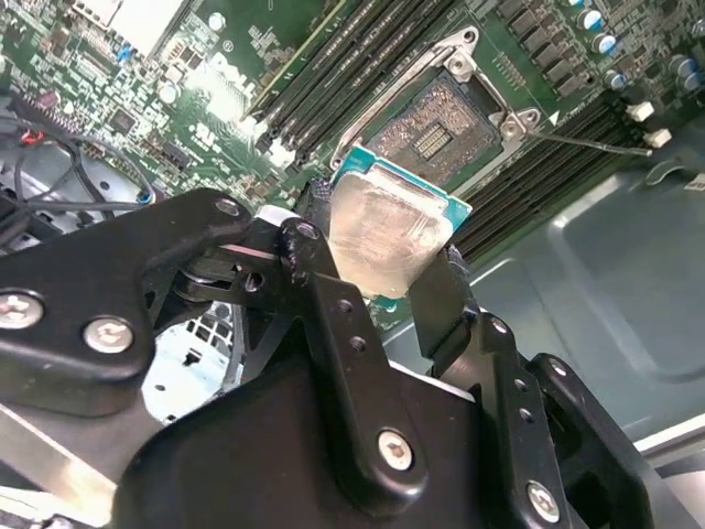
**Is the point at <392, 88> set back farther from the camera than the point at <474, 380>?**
Yes

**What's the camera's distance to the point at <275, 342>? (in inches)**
3.9 inches

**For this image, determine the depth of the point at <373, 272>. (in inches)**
6.1 inches

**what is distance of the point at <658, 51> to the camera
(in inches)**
8.5 inches

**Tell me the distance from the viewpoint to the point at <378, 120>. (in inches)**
9.3 inches

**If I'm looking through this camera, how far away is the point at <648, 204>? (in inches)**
9.1 inches

